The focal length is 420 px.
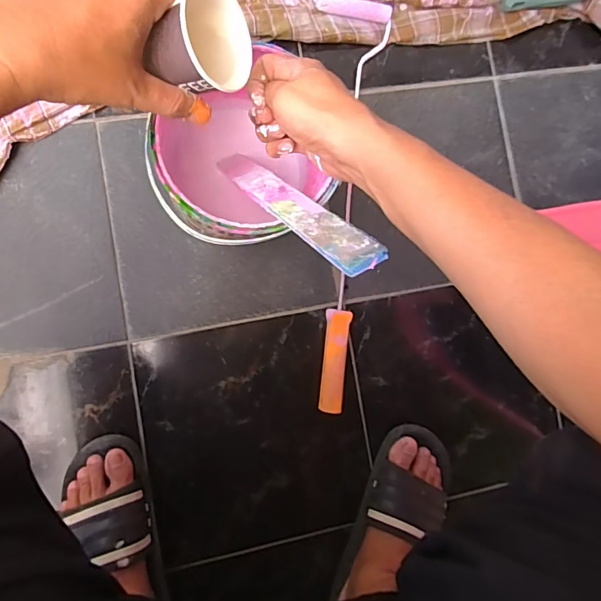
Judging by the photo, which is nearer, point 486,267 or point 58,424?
point 486,267

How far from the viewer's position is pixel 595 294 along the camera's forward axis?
9.24 inches

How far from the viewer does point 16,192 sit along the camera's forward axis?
19.19 inches

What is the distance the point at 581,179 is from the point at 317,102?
575 millimetres

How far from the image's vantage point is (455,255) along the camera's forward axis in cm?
27.5

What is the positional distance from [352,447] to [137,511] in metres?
0.292

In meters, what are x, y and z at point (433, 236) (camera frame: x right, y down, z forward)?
(0.083, -0.043, 0.282)

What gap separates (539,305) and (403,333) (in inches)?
15.83

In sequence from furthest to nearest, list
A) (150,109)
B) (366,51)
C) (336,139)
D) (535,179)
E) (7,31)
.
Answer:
(535,179) → (366,51) → (336,139) → (150,109) → (7,31)

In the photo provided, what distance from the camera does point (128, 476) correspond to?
52.2 cm

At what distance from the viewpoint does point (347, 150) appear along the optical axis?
0.294 m

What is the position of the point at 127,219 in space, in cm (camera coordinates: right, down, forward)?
(-23.2, -10.9, 53.2)

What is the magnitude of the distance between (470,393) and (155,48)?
2.029 feet

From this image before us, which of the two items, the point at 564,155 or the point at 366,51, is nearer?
the point at 366,51

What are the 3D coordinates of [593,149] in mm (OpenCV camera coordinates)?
(454, -242, 714)

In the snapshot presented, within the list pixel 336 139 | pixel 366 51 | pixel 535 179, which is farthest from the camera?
pixel 535 179

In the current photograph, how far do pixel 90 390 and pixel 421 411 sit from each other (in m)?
0.460

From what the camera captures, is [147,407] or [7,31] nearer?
[7,31]

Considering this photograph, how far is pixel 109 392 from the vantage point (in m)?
0.539

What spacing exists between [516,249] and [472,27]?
22.34 inches

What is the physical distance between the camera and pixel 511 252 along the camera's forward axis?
0.252m

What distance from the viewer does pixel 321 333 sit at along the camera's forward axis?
1.995ft

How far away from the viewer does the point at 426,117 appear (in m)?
0.628
